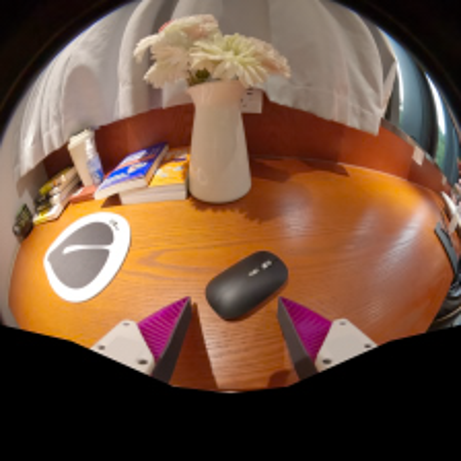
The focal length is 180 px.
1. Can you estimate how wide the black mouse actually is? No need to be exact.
6cm
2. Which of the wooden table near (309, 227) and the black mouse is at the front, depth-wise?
The black mouse
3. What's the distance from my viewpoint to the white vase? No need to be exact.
27cm
